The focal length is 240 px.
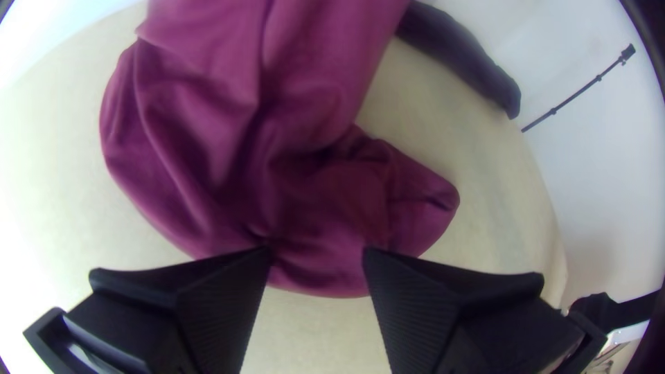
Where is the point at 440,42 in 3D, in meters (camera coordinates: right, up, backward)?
(0.185, 0.220, -0.267)

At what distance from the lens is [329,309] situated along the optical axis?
14.8 centimetres

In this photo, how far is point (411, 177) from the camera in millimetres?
187

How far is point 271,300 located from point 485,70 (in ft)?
1.376

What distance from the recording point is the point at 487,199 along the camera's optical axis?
23.0 centimetres

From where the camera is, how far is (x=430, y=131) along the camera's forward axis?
23.3cm

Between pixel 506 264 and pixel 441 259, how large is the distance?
12.7 centimetres

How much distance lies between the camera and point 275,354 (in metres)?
0.129

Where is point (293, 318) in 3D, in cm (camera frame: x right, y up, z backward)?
(-1.5, -8.3, -14.1)

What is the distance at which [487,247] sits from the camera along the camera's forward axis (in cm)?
20.8

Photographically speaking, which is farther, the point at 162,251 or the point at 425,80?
the point at 425,80

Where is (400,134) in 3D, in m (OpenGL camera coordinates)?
(0.081, 0.055, -0.216)

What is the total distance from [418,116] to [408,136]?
3.6 cm

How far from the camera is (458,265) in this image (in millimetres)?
189

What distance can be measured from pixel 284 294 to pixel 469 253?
0.597 ft

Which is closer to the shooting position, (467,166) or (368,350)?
(368,350)

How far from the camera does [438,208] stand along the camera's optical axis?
0.595 ft

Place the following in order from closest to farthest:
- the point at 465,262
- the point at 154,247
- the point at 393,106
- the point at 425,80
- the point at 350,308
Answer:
the point at 154,247
the point at 350,308
the point at 465,262
the point at 393,106
the point at 425,80

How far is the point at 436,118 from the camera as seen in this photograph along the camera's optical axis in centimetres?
24.3

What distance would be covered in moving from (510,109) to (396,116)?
24.5cm

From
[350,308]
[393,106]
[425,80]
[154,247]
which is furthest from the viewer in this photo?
[425,80]

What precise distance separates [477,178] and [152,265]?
0.325 meters

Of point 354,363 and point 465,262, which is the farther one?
point 465,262
